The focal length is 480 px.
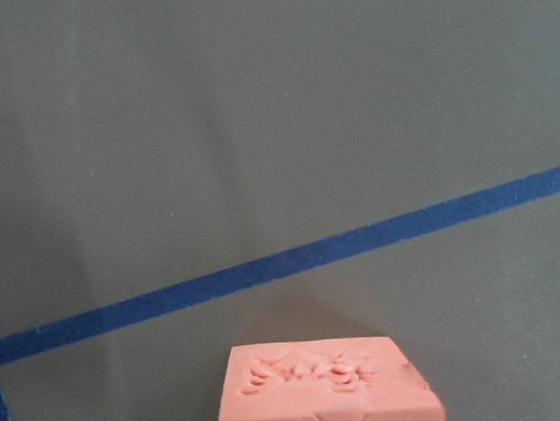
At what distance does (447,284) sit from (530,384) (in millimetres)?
54

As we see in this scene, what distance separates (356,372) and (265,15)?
128 millimetres

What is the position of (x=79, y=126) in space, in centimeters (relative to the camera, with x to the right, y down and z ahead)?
(-7.2, -3.0, 17.5)

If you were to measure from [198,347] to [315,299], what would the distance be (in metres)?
0.05

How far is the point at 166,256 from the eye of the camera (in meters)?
0.18

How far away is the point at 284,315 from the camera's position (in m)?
0.18

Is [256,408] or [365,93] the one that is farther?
[365,93]

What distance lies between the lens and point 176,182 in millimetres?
177

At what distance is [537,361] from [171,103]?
0.17 meters

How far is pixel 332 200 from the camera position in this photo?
0.18 metres

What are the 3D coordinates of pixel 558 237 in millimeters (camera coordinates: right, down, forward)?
(109, 11, 183)

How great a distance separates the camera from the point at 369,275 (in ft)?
0.60

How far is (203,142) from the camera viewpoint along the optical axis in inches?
6.96

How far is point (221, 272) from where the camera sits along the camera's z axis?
0.591ft

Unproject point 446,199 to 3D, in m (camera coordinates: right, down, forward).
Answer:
(0.064, -0.004, 0.181)

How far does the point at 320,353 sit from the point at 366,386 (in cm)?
3.2

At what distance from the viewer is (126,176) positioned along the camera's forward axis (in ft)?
0.58

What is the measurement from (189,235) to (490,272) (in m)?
0.12

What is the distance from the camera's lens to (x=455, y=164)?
0.18 m

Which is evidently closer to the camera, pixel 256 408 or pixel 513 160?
pixel 256 408
